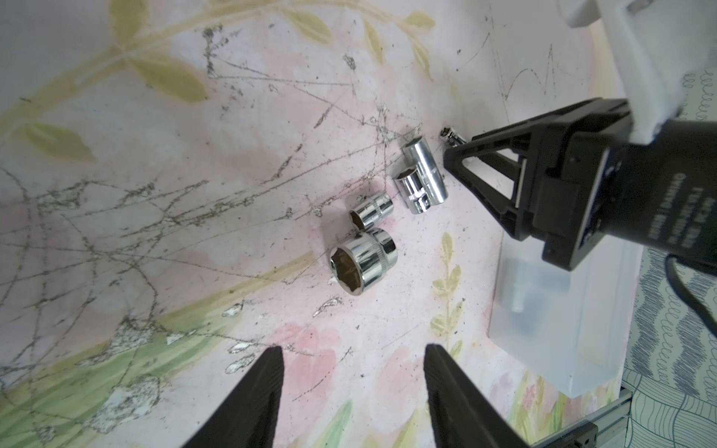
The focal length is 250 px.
Which has more distance from the camera: the surface at (490, 147) or the surface at (571, 233)? -> The surface at (490, 147).
Which has more distance from the camera: the long socket at (424, 167) or the surface at (285, 335)? -> The long socket at (424, 167).
Which has more distance from the camera: the surface at (523, 212) or the surface at (518, 378)? -> The surface at (518, 378).
Which has more distance from the camera: the surface at (464, 279) or the surface at (237, 280)? -> The surface at (464, 279).
Measure the long socket at (424, 167) to the surface at (571, 233), straight line. No need to be exact. -> Around 0.09 m.
